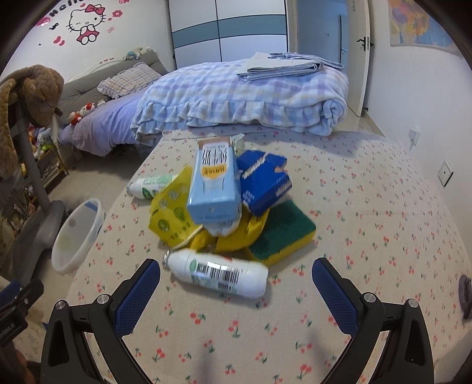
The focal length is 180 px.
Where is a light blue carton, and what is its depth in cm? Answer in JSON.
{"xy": [215, 187], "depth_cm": 17.8}
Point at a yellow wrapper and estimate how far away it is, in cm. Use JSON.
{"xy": [171, 221], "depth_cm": 21.5}
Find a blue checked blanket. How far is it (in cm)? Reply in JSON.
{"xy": [207, 94], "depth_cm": 41.8}
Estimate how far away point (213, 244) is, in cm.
22.8
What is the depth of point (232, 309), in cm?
17.6
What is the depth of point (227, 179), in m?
0.184
